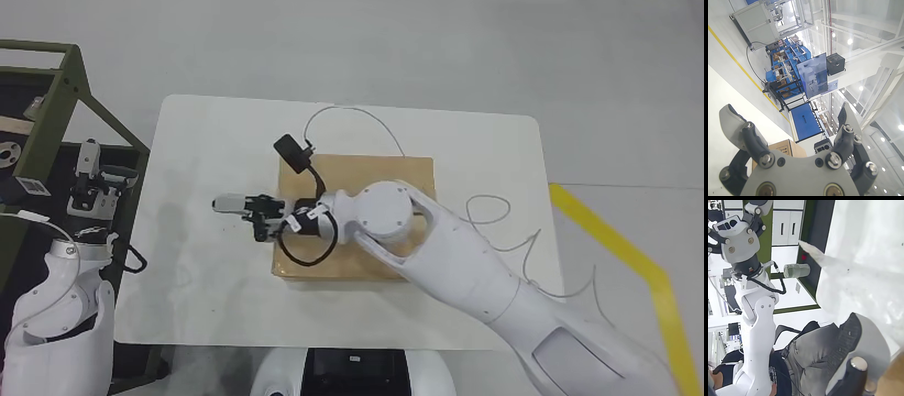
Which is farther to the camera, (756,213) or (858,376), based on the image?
(756,213)

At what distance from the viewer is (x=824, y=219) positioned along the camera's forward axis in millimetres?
700

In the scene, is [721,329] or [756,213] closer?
[756,213]

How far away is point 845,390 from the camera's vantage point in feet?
0.206

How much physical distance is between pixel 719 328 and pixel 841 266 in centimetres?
561.9

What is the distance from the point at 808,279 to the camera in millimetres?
899

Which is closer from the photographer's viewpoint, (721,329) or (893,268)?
(893,268)

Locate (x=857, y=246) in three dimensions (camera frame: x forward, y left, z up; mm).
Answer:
(327, -100, 103)

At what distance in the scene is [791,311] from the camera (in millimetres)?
670

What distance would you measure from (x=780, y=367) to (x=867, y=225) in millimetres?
730

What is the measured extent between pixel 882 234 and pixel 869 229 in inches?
1.25

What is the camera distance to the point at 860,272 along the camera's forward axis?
1.057ft

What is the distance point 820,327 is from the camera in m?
0.760

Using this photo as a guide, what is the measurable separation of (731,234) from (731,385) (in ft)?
1.412

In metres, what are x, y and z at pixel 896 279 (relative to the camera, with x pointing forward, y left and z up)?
(0.260, -0.140, 0.028)

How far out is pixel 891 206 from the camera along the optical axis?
0.253m

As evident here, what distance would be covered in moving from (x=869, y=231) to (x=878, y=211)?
0.108 ft

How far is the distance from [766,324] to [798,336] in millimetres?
568

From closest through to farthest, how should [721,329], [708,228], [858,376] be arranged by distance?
[858,376] → [708,228] → [721,329]

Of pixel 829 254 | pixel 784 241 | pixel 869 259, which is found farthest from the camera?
pixel 784 241

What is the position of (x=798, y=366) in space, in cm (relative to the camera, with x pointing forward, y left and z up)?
(76.3, 4.0, -37.0)

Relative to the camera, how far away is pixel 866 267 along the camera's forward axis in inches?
12.28

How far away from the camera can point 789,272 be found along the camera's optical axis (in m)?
0.831
